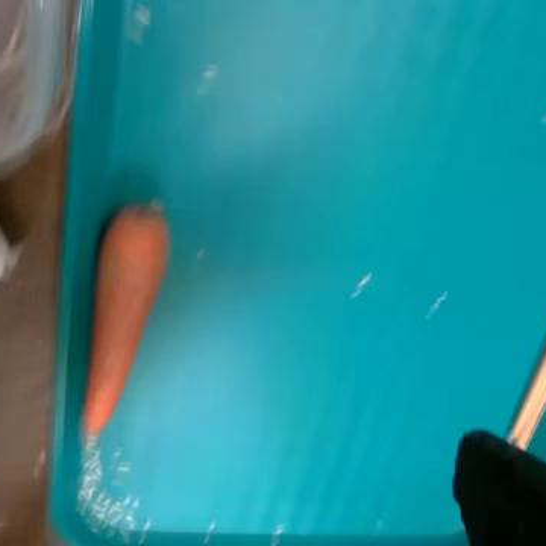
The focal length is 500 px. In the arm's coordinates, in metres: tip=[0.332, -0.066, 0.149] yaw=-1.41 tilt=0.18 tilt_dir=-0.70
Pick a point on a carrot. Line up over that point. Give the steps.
Carrot: at (132, 266)
Where the gripper would land: (177, 238)
Offset right in the image ≈ -0.021 m
Offset up in the image ≈ -0.005 m
Image right, in the arm's axes = (cos(yaw), sin(yaw)) = (cos(-1.41), sin(-1.41)) = (0.160, -0.987)
Image up, in the arm's axes = (-sin(yaw), cos(yaw)) = (0.987, 0.160)
Move = offset right * image right + offset up * image up = -0.021 * (0.160, -0.987) + (-0.005) * (0.987, 0.160) = (-0.008, 0.020) m
Target = tip + move = (0.332, -0.066) + (-0.008, 0.020) = (0.324, -0.046) m
Length of the move = sqrt((-0.008)^2 + 0.020^2) = 0.022 m
Lined up before the move (within 0.02 m)? 0.022 >= 0.02, so no
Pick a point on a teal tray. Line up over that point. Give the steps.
Teal tray: at (378, 144)
Where the gripper would land: (177, 238)
Offset right in the image ≈ 0.095 m
Offset up in the image ≈ 0.044 m
Image right, in the arm's axes = (cos(yaw), sin(yaw)) = (cos(-1.41), sin(-1.41)) = (0.160, -0.987)
Image up, in the arm's axes = (-sin(yaw), cos(yaw)) = (0.987, 0.160)
Move = offset right * image right + offset up * image up = 0.095 * (0.160, -0.987) + 0.044 * (0.987, 0.160) = (0.059, -0.087) m
Target = tip + move = (0.332, -0.066) + (0.059, -0.087) = (0.391, -0.153) m
Length of the move = sqrt(0.059^2 + (-0.087)^2) = 0.105 m
Lined up before the move (within 0.02 m)? 0.105 >= 0.02, so no
